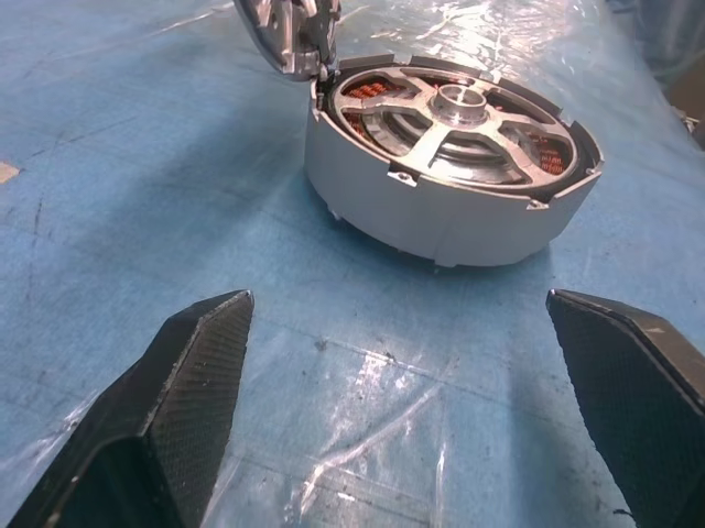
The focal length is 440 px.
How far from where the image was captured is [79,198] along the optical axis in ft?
0.418

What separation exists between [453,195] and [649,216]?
128 mm

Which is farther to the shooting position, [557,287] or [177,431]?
[557,287]

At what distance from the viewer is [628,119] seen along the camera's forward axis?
26.0 centimetres

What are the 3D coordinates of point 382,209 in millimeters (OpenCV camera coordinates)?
(7, -14, 111)

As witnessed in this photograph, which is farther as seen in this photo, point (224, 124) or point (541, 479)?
point (224, 124)

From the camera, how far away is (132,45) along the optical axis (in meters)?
0.207

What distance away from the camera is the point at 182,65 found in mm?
201

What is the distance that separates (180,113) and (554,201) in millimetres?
141

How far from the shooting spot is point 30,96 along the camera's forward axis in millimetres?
161

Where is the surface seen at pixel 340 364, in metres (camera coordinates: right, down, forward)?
(-0.003, 0.024, 0.104)

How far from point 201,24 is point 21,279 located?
19.5 centimetres

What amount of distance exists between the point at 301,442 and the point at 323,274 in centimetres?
4.8

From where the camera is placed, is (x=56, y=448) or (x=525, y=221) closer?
(x=56, y=448)

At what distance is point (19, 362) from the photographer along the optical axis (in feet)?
0.298

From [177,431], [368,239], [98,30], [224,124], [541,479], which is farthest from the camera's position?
[98,30]

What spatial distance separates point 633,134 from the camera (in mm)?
244

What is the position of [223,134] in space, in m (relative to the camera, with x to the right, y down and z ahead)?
(-0.050, -0.050, 0.165)

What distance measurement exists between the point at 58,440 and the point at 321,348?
0.056 meters

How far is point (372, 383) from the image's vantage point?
0.335 feet

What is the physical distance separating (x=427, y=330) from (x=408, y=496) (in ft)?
0.139

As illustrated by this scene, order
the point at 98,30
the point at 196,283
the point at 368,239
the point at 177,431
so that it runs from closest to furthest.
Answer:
the point at 177,431
the point at 196,283
the point at 368,239
the point at 98,30

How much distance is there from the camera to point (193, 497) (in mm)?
68
